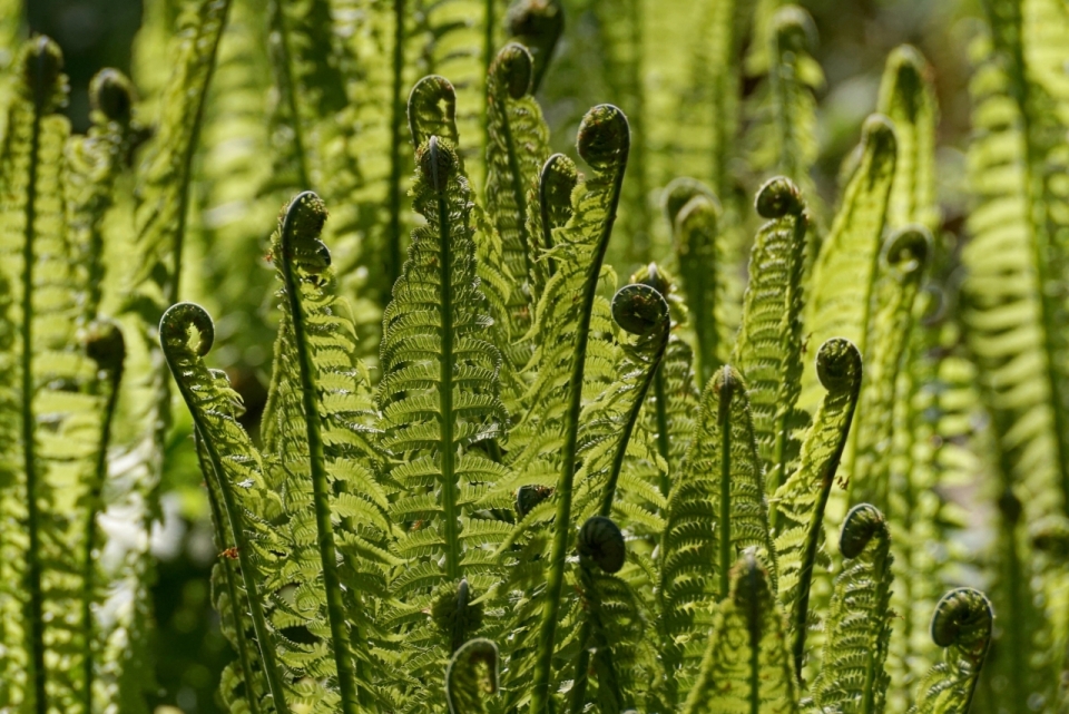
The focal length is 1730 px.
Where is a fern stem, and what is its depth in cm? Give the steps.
Pixel: (320, 472)
Endpoints: (293, 201), (351, 713)
Apparent span = sqrt((351 - 293)^2 + (713 - 201)^2) = 515 px
Actual span: about 25.8 cm
Depth = focal length * actual span / apparent span = 1730 * 25.8 / 515 = 86.7 cm
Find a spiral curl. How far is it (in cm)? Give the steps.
Pixel: (432, 109)
Endpoints: (421, 145), (438, 75)
Apparent span = sqrt((438 - 421)^2 + (145 - 75)^2) = 72 px
Actual span: about 3.7 cm
Depth = focal length * actual span / apparent span = 1730 * 3.7 / 72 = 88.9 cm
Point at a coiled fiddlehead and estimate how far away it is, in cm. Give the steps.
Pixel: (816, 485)
Endpoints: (796, 672), (843, 341)
Apparent span = sqrt((843 - 796)^2 + (672 - 341)^2) = 334 px
Actual span: about 17.4 cm
Depth = focal length * actual span / apparent span = 1730 * 17.4 / 334 = 90.1 cm
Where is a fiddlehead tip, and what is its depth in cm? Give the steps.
Pixel: (305, 233)
Endpoints: (302, 193), (309, 273)
Apparent span = sqrt((309 - 302)^2 + (273 - 193)^2) = 80 px
Actual span: about 3.9 cm
Depth = focal length * actual span / apparent span = 1730 * 3.9 / 80 = 84.3 cm
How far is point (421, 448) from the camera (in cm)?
88.9
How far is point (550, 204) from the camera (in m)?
0.904
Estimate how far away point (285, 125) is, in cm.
137.0
